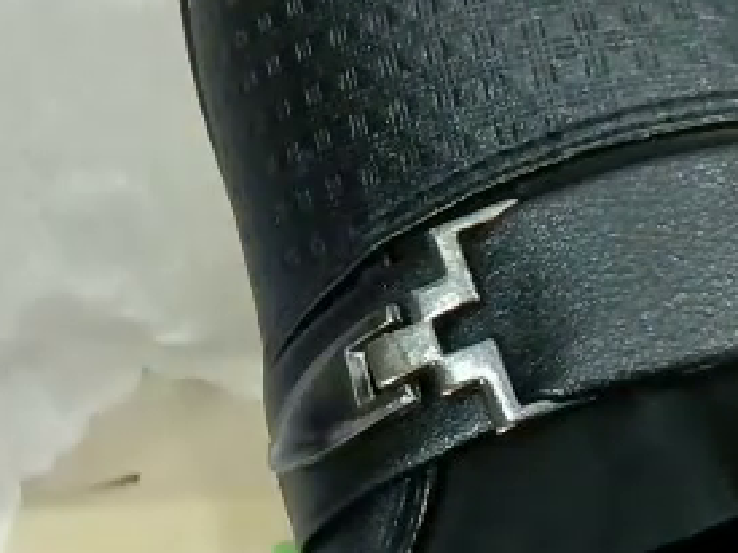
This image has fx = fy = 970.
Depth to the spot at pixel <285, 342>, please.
0.108 metres
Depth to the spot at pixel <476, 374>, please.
0.092 metres
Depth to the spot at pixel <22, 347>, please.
0.296 metres
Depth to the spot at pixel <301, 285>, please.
0.106 metres
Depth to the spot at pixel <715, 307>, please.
0.088 metres
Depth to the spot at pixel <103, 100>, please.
0.310 metres
